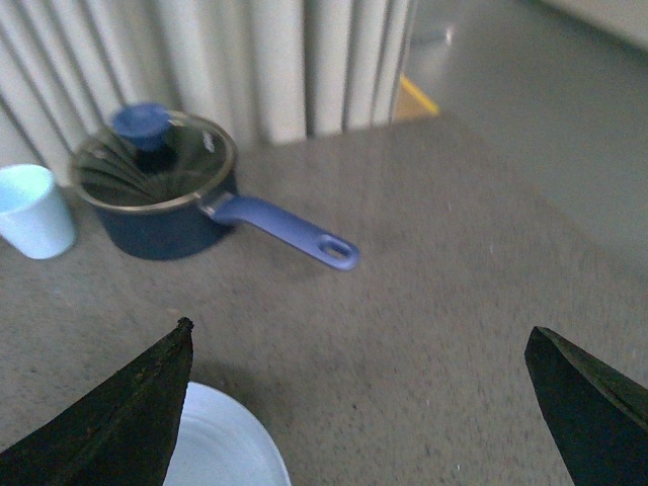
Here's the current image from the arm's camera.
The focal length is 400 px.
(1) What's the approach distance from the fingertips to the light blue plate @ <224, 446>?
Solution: Around 11.7 centimetres
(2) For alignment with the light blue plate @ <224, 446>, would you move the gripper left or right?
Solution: Left
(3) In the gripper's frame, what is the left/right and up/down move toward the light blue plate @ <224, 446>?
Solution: Left: 8.6 centimetres, down: 22.1 centimetres
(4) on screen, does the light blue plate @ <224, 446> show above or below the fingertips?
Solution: Below
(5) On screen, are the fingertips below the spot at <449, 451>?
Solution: No
